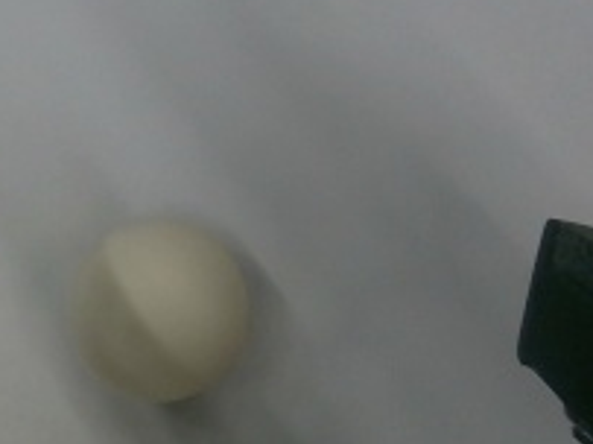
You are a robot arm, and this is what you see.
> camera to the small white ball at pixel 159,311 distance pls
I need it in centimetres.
12.2
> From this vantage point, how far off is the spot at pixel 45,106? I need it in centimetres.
16.6
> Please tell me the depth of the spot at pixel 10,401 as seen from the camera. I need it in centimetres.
14.6
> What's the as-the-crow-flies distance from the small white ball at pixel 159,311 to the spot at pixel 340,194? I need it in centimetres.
7.0
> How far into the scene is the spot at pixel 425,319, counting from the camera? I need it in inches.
6.7
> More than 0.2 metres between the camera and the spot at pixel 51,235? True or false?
False
